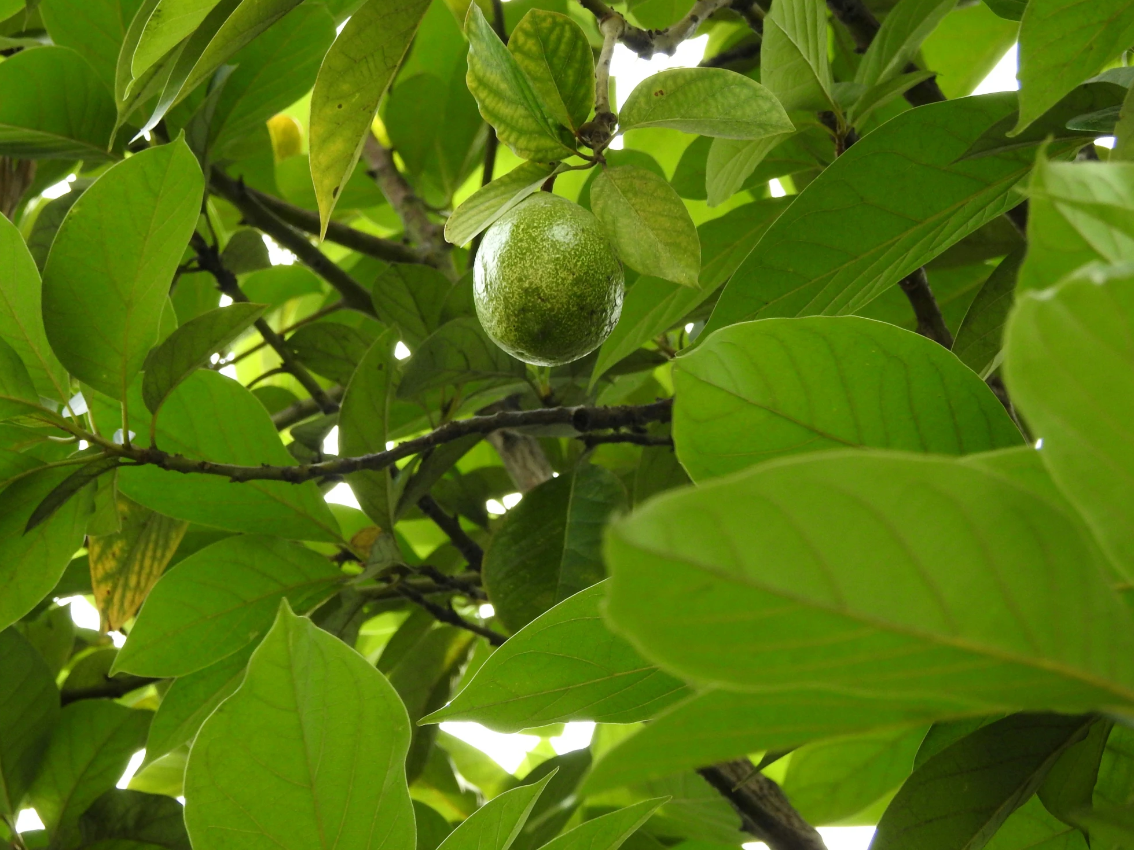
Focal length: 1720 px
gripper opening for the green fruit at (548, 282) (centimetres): 8.2
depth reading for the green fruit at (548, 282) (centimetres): 92.6
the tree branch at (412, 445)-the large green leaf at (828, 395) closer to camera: large green leaf
